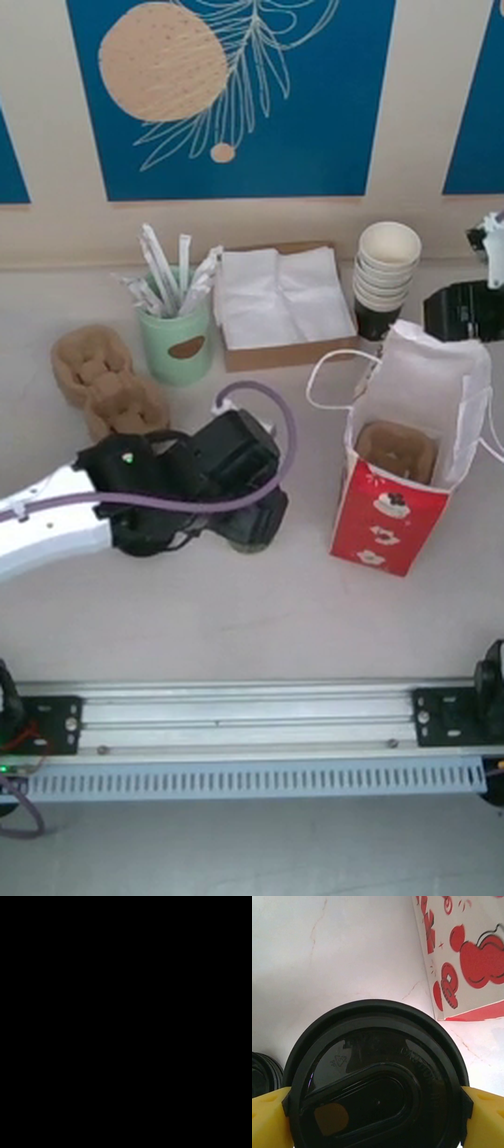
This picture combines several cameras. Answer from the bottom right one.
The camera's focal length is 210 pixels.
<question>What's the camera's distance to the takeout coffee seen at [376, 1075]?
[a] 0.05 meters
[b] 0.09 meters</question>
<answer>b</answer>
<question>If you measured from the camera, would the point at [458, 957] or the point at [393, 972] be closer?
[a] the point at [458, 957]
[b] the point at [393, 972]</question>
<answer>a</answer>
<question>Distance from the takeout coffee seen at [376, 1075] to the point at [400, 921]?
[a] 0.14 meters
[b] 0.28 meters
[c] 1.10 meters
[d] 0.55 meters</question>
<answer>b</answer>
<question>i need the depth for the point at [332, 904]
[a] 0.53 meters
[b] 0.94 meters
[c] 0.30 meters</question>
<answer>c</answer>
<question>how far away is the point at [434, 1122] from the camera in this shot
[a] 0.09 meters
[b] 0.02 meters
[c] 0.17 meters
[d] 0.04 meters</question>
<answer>a</answer>
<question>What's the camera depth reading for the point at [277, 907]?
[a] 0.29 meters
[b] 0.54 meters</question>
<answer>a</answer>
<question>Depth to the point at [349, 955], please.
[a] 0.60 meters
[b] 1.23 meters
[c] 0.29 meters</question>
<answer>c</answer>
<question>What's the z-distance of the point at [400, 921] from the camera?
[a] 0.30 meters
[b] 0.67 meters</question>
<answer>a</answer>
